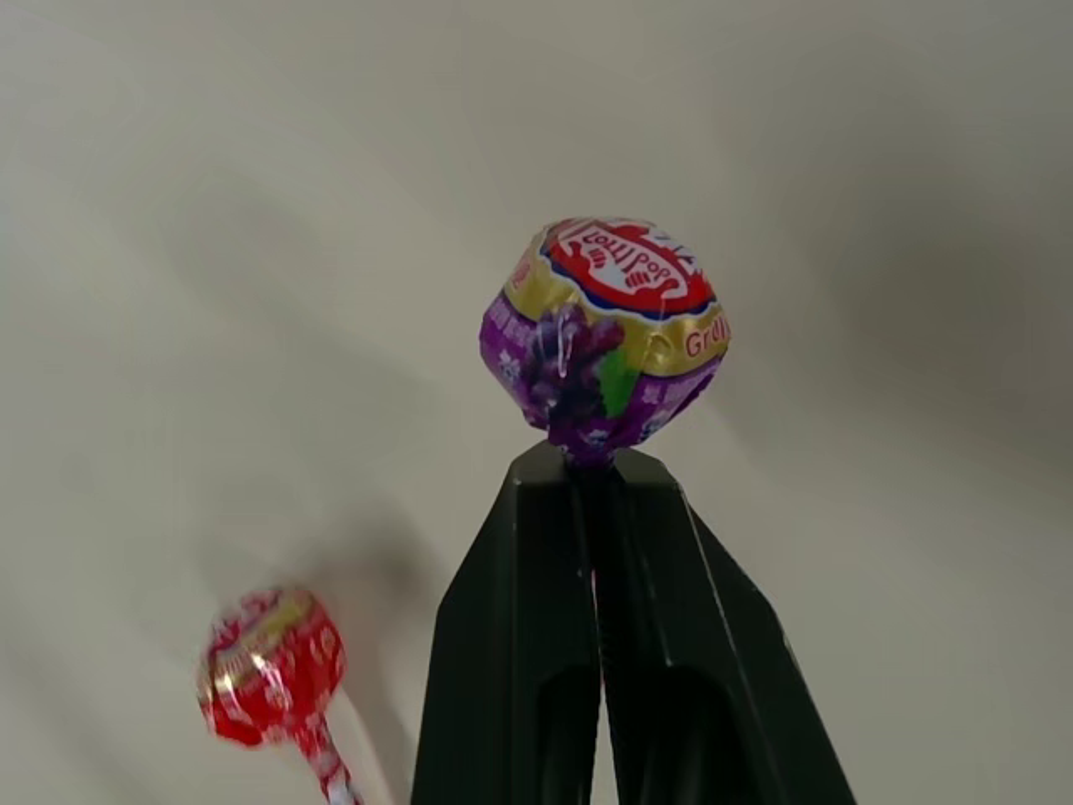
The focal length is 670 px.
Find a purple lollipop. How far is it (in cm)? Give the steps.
Position in the image: (604, 331)
Edges: (528, 423), (676, 243)
Span in the image = √((676 - 528)² + (423 - 243)²) = 233 px
Real span ≈ 2.8 cm
Distance = focal length · real span / span in the image = 670 · 2.8 / 233 = 8.1 cm
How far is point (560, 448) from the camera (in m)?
0.08
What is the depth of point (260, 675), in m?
0.13
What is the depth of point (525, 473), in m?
0.08
